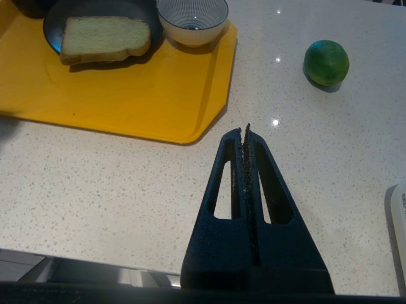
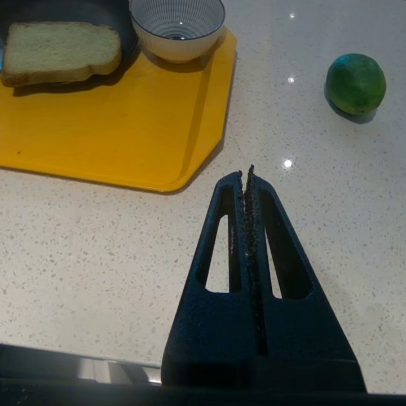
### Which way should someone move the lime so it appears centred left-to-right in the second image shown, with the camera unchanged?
Left.

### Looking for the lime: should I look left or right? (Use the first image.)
Right.

